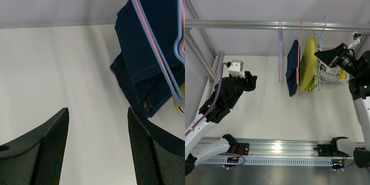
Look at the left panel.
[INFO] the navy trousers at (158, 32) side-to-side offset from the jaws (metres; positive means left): -0.12
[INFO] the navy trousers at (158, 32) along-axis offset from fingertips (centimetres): 26
